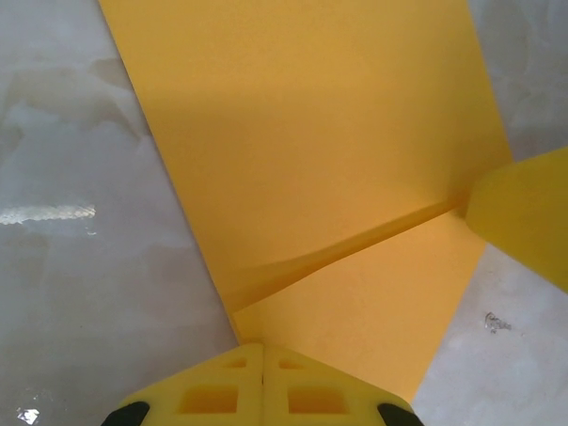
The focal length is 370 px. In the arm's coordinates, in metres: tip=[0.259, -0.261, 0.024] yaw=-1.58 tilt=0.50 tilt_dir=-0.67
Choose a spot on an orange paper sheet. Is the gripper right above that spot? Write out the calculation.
Orange paper sheet: at (320, 127)
Spot straight below the gripper: (252, 349)
Offset right in the picture ≈ 0.020 m
Offset up in the picture ≈ 0.062 m
Picture right, in the arm's axes = (cos(yaw), sin(yaw)) = (cos(-1.58), sin(-1.58)) = (-0.009, -1.000)
Picture up, in the arm's axes = (-sin(yaw), cos(yaw)) = (1.000, -0.009)
Move = offset right * picture right + offset up * picture up = 0.020 * (-0.009, -1.000) + 0.062 * (1.000, -0.009) = (0.062, -0.021) m
Goal = tip + move = (0.259, -0.261) + (0.062, -0.021) = (0.321, -0.282) m
Distance to move = sqrt(0.062^2 + (-0.021)^2) = 0.065 m
Lined up (within 0.02 m)? 0.065 >= 0.02, so no
